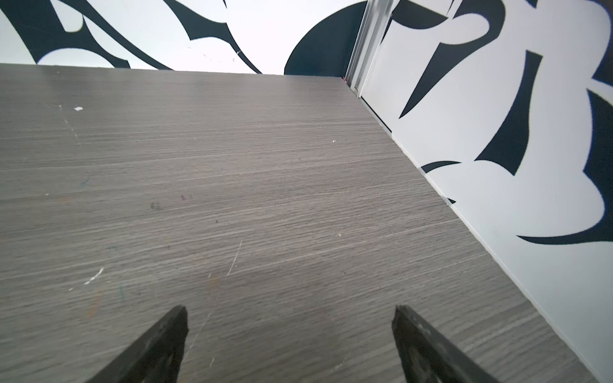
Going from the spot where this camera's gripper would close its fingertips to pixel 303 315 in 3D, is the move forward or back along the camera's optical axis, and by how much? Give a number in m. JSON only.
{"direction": "forward", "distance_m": 0.056}

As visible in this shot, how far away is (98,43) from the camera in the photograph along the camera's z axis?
326 mm

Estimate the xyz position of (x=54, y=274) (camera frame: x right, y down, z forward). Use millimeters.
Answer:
(-160, 51, 144)

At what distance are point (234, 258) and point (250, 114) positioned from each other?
0.208 metres

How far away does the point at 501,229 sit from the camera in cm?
25.8

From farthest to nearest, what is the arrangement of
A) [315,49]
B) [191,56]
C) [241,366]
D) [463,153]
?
[315,49] → [191,56] → [463,153] → [241,366]

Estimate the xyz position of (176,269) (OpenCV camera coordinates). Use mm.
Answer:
(-85, 52, 157)

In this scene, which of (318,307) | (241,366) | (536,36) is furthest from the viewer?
(536,36)

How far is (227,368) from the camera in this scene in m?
0.126

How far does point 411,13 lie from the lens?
34.3 cm

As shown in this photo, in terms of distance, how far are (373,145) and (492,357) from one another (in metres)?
0.229

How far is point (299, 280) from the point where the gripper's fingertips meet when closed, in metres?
0.073

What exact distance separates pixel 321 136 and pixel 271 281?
0.201 meters

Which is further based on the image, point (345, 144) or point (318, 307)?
point (345, 144)

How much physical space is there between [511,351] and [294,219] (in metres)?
0.186

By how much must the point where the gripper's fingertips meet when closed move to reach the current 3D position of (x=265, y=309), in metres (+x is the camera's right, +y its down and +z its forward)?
(-0.018, 0.025, 0.055)

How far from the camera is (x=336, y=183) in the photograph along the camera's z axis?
0.244 meters

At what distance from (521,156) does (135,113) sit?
0.450m

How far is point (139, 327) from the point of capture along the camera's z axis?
0.434 ft

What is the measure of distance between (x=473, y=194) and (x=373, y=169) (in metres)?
0.142

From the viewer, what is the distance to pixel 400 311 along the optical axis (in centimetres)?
8.9

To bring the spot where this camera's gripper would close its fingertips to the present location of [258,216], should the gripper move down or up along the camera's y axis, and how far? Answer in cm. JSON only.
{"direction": "up", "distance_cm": 3.1}

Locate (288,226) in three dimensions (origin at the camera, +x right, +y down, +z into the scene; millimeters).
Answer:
(-4, 28, 195)

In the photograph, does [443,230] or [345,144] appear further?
[345,144]

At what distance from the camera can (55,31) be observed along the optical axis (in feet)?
1.002

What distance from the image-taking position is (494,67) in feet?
0.813

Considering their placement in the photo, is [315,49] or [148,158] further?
[315,49]
